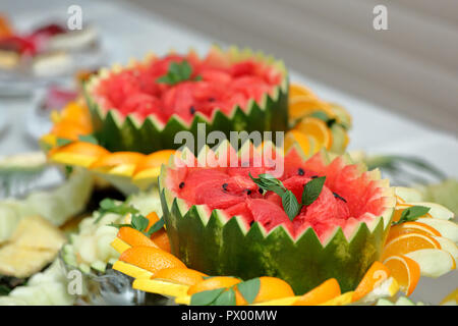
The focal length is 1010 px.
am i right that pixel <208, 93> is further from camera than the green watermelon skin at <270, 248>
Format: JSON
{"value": true}
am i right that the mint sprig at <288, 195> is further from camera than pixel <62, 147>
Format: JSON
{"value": false}
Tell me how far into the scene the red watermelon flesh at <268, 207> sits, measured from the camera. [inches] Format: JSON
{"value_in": 39.3}
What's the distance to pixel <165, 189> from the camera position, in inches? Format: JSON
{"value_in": 40.6}
